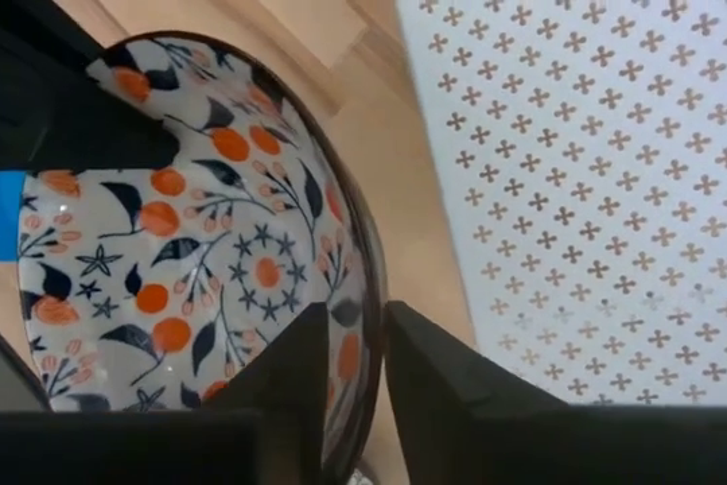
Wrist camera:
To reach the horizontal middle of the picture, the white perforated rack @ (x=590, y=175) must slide left.
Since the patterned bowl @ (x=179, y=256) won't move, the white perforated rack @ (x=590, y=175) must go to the left in the image to meet it.
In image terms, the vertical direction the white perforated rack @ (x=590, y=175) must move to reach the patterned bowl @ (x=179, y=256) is down.
